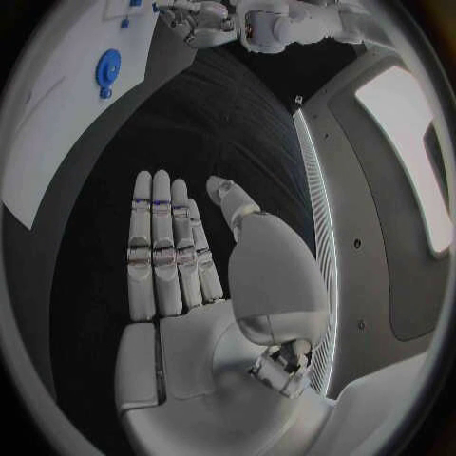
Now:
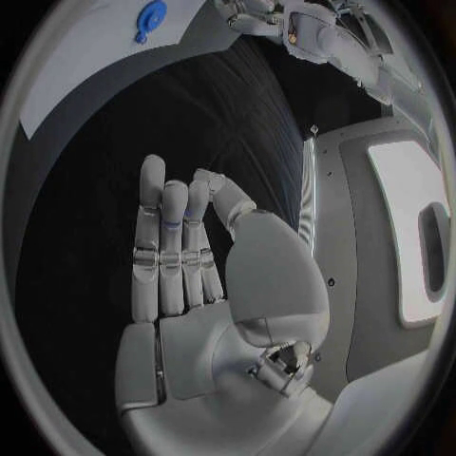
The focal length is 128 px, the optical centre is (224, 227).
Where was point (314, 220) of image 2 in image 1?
[325, 188]
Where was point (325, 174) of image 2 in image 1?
[322, 138]
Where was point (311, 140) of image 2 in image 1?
[299, 111]
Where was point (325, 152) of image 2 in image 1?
[316, 117]
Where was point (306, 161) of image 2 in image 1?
[300, 133]
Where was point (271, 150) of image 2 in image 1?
[263, 139]
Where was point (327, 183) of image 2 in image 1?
[326, 147]
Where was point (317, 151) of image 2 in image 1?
[308, 119]
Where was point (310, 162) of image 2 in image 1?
[304, 134]
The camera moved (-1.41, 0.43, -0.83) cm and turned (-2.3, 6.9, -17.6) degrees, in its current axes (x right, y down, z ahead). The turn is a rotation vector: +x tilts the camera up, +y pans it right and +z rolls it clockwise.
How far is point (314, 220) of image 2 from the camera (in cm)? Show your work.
Match in image 1: (325, 188)
Lens distortion: too large to triangulate
Estimated depth ≈ 172.9 cm
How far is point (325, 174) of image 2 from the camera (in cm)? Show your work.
Match in image 1: (322, 138)
Lens distortion: too large to triangulate
Estimated depth ≈ 177.3 cm
